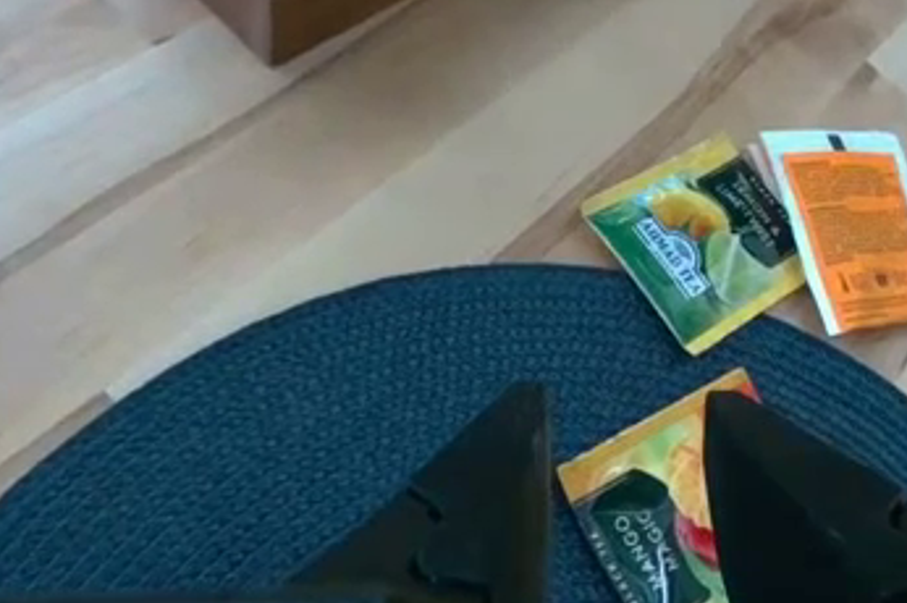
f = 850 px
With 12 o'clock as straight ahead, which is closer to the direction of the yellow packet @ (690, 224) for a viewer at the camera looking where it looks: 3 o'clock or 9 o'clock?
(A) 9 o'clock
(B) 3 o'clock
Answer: (B)
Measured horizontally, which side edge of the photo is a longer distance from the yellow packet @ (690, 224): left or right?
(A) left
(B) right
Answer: (A)
